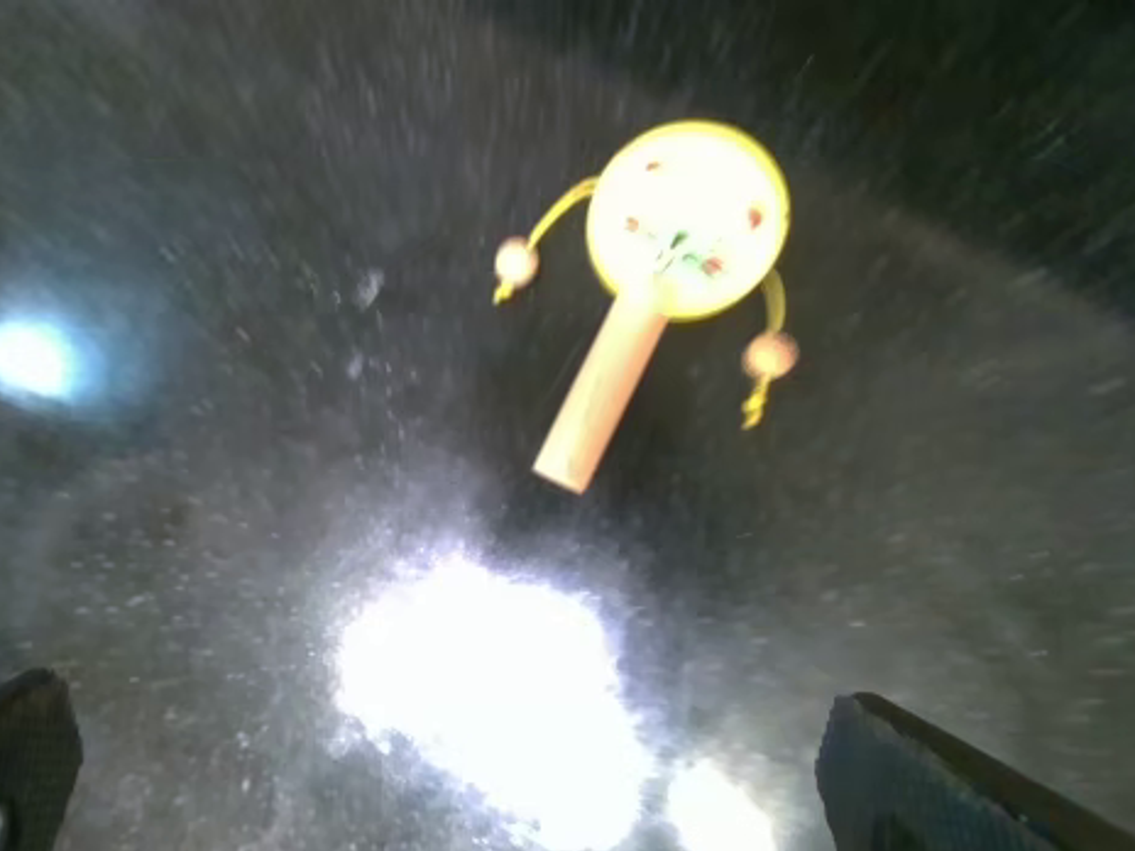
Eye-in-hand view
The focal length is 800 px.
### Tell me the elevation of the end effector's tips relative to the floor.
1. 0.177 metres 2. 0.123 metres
2

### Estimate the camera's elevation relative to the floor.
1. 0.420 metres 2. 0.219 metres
2

